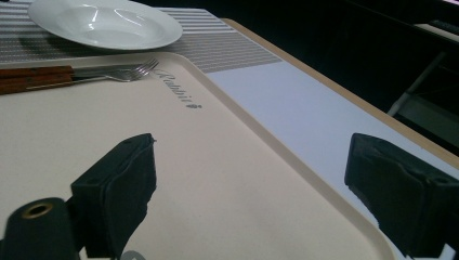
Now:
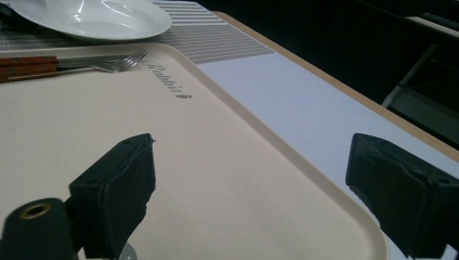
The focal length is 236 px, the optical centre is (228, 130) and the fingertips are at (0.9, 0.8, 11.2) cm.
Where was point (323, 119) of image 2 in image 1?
[328, 128]
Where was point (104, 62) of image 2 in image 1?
[117, 71]
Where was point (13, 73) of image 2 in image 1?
[31, 83]
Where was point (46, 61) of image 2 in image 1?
[62, 71]
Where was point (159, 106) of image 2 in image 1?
[170, 116]
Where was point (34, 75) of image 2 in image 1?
[50, 85]
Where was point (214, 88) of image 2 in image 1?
[223, 97]
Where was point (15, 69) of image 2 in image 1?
[33, 79]
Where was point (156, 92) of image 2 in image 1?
[167, 102]
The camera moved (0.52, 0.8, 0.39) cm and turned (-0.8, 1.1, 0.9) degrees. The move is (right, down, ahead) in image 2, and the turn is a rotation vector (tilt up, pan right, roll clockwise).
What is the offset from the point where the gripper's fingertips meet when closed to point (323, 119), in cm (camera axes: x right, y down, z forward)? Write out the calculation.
In image 1: (328, 128)
Lens distortion: small
Corrected for the turn = (328, 128) rotated by (0.8, -1.1, -0.9) degrees = (323, 123)
Parallax in y = 123 − 119 = 4 px, too small to triangulate
Depth ≈ 33.5 cm
Right of the camera = (x − centre x) × depth ÷ focal length = (323 − 228) × 33.5 ÷ 236 = 13.5 cm
Down from the camera = (y − centre y) × depth ÷ focal length = (119 − 130) × 33.5 ÷ 236 = -1.6 cm
From the fingertips = (right, down, depth) − fingertips = (13.5, -1.6, 33.5) − (0.9, 0.8, 11.2) = (12.6, -2.4, 22.3) cm
If I closed now, would that point be between the fingertips? no
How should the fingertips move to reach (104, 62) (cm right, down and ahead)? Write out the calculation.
In image 1: (117, 71)
Lens distortion: small
Corrected for the turn = (117, 71) rotated by (0.8, -1.1, -0.9) degrees = (110, 69)
Parallax in y = 69 − 62 = 7 px, too small to triangulate
Depth ≈ 29.8 cm
Right of the camera ≈ -15.8 cm
Down from the camera ≈ -8.7 cm
From the fingertips = (right, down, depth) − fingertips = (-15.8, -8.7, 29.8) − (0.9, 0.8, 11.2) = (-16.7, -9.5, 18.6) cm
If I closed now, would that point be between the fingertips? no
